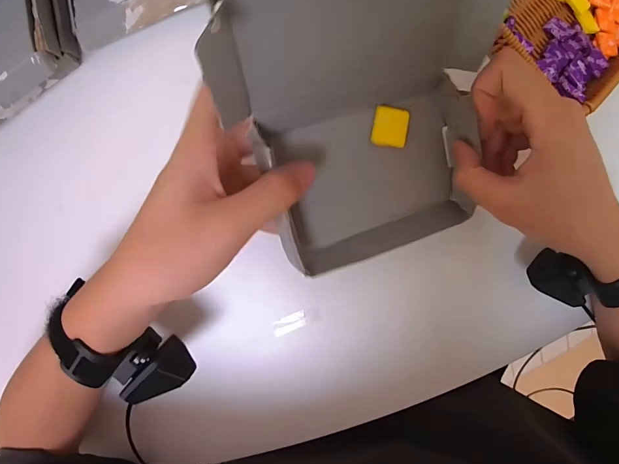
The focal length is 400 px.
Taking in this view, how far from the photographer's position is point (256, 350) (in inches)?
12.40

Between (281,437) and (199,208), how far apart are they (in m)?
0.234

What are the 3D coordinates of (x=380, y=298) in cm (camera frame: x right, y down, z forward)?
(5.5, 5.2, 30.7)

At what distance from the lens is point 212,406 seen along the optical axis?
319 millimetres

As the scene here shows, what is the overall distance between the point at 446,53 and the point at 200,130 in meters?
0.144

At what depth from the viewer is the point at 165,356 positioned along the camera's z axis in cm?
25.4

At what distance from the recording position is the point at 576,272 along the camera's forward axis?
0.827ft

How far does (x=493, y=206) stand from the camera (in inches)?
8.75

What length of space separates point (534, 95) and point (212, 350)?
29.3 centimetres

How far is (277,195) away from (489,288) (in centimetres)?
20.4

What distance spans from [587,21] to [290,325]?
369mm

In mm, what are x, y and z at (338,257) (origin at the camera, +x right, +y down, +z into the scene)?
(18, 16, 253)

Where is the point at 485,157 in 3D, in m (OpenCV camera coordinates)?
(0.117, -0.050, 0.247)

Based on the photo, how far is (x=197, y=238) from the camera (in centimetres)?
19.3

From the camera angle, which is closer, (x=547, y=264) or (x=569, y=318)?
(x=547, y=264)

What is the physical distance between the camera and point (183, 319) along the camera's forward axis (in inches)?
12.24

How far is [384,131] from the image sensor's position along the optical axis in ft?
0.795

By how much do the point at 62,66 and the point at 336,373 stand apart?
334 millimetres

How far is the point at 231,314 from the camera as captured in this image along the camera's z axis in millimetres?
313
